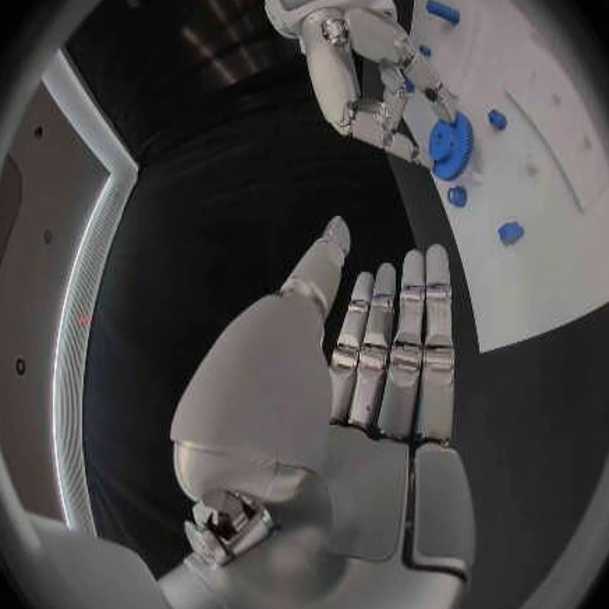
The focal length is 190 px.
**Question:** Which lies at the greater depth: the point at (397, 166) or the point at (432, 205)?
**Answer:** the point at (397, 166)

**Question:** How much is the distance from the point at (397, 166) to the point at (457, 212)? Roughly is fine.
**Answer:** 9 inches

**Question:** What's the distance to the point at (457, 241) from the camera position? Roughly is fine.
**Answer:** 8 inches

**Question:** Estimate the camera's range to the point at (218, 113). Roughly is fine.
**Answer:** 40 inches

